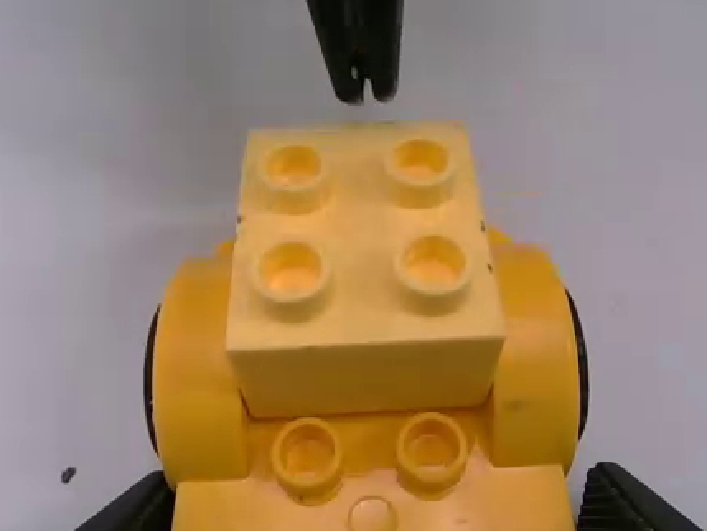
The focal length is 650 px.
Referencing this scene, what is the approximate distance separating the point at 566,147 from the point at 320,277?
90 mm

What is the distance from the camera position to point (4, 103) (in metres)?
0.16

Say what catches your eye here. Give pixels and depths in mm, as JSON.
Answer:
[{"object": "yellow car", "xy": [371, 485], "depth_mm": 81}]

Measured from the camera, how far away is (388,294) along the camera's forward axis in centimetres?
7.5

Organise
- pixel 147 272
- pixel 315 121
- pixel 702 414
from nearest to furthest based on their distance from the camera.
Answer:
pixel 702 414, pixel 147 272, pixel 315 121

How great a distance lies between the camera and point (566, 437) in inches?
3.23

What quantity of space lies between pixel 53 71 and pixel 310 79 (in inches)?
2.52

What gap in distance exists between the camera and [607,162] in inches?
5.50

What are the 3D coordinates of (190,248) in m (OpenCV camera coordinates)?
(-0.033, -0.003, 0.131)

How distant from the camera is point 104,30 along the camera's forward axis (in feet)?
0.56

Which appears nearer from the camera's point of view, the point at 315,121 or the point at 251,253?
the point at 251,253

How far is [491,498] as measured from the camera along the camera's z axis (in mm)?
80

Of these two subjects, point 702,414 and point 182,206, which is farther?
point 182,206

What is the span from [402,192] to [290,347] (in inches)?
0.97

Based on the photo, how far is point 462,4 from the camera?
0.566 feet

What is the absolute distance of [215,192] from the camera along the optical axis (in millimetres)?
139

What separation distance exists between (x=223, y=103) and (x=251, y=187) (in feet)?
0.25

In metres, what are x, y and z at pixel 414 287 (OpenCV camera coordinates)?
(0.007, 0.003, 0.072)
